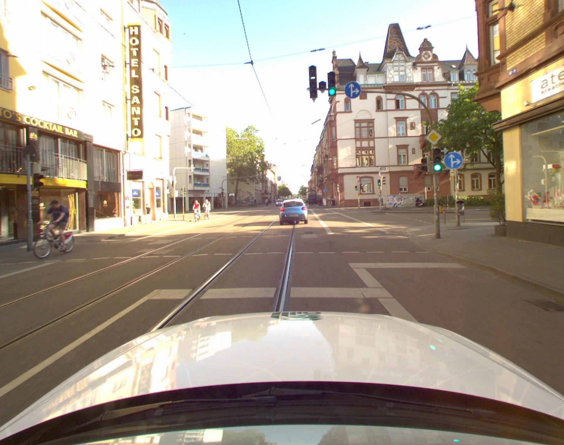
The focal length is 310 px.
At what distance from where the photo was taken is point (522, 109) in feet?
26.2

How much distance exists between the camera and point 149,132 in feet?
77.8

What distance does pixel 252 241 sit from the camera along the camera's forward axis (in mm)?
11527

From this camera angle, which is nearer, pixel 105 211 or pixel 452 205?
pixel 105 211

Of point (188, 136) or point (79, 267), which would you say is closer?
point (79, 267)

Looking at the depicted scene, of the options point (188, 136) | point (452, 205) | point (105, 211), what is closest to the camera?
point (105, 211)

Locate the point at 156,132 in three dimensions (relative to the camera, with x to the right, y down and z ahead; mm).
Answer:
(-10304, -7378, 24934)

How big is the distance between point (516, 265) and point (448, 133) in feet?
98.1

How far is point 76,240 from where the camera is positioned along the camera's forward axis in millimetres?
11336

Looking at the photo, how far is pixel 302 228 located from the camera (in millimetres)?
15463

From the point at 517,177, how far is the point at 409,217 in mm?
12747

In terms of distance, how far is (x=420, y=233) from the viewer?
39.9 ft

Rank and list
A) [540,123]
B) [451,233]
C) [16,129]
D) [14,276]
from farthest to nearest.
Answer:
[16,129] > [451,233] > [540,123] > [14,276]

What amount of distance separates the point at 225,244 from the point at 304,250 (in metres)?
3.11

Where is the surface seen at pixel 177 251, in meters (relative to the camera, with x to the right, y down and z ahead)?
(-3.27, 0.87, 9.86)

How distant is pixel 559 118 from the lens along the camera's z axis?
7704 millimetres

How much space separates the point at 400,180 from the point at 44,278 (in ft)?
139

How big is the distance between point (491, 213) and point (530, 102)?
342cm

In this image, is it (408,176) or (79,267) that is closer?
(79,267)

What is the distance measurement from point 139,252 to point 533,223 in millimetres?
11482

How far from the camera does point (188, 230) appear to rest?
673 inches

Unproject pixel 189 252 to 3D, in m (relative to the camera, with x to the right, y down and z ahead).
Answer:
(-2.83, 0.89, 9.57)

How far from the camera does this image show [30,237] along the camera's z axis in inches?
527
